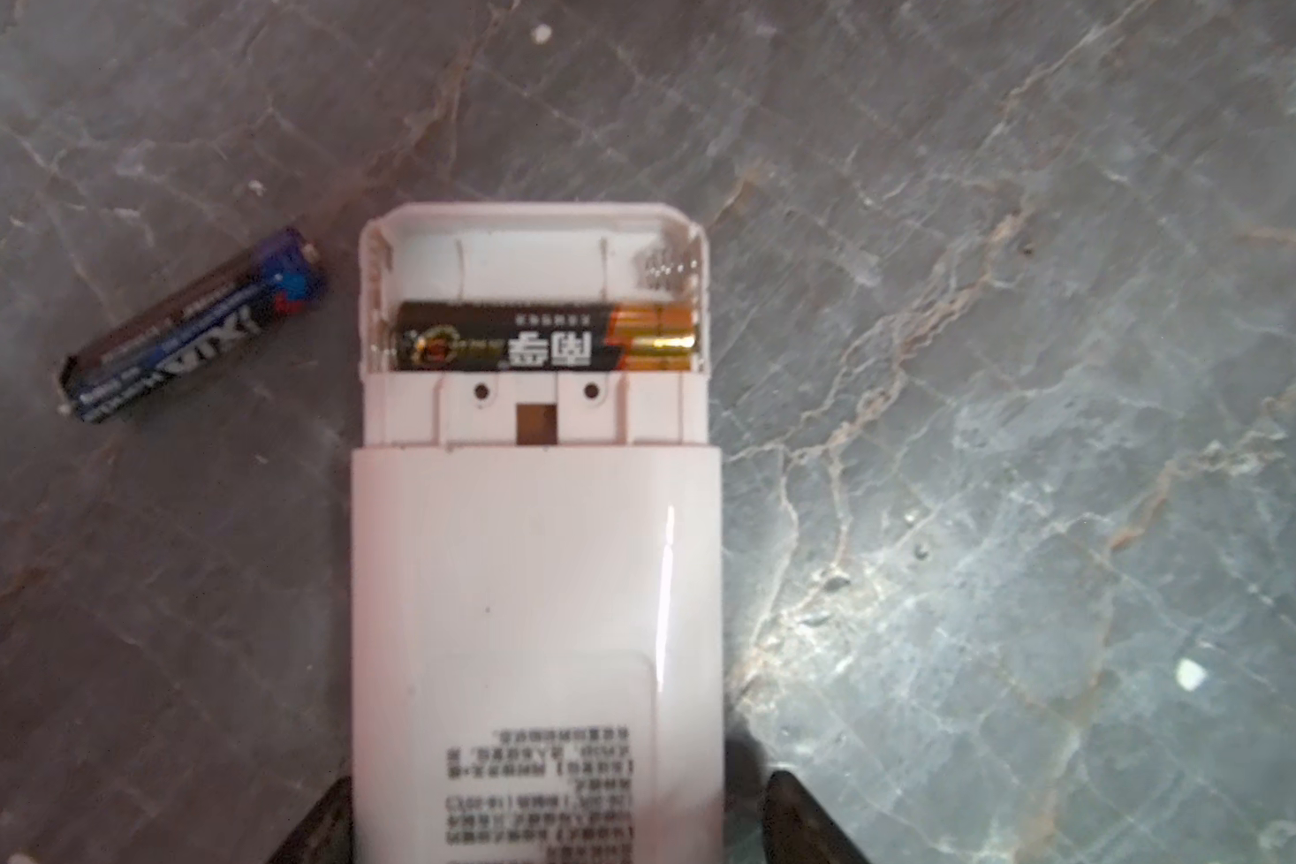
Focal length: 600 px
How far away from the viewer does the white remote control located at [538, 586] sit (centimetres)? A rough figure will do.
8

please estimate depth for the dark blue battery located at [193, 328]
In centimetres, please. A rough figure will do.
9

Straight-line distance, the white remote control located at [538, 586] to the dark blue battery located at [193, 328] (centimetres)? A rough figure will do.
6

